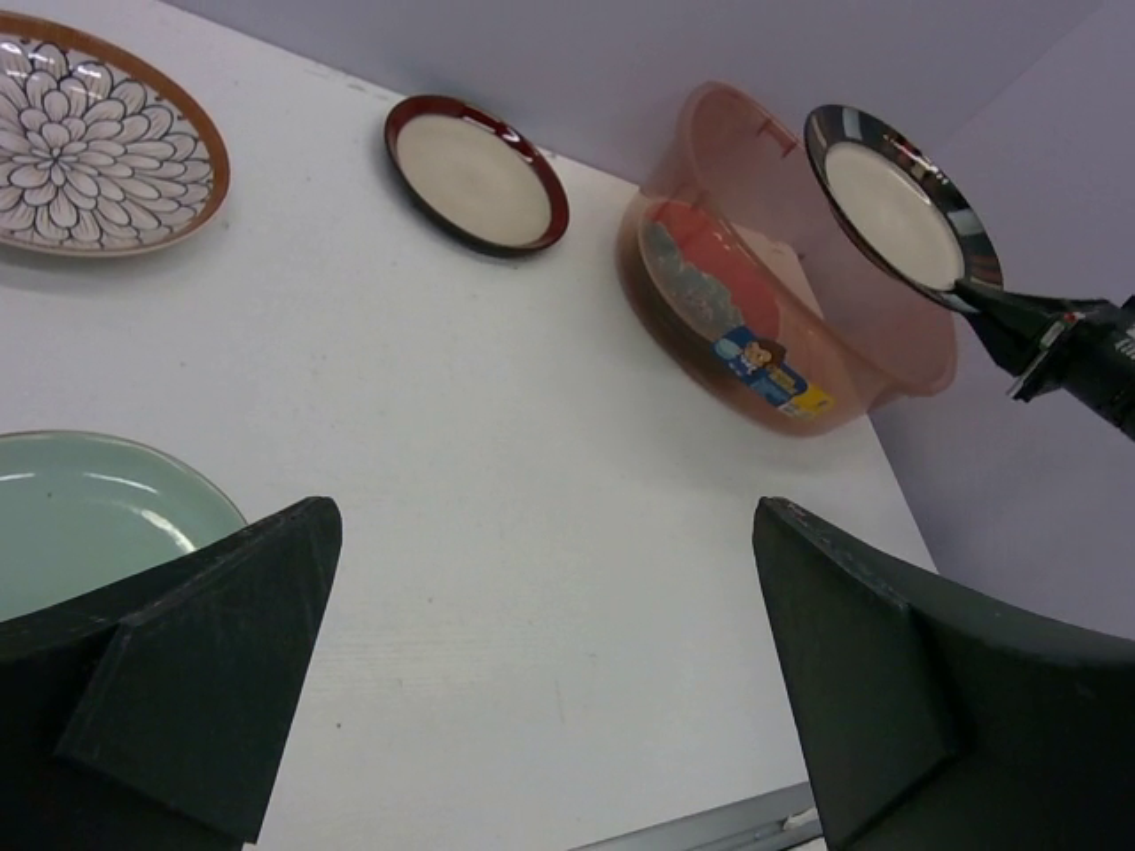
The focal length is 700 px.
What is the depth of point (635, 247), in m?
0.730
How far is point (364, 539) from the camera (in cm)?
44.9
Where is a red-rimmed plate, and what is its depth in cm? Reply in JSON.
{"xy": [470, 172], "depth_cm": 69.1}
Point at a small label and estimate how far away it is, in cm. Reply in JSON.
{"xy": [754, 359], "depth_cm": 67.0}
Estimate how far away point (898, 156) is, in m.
0.621
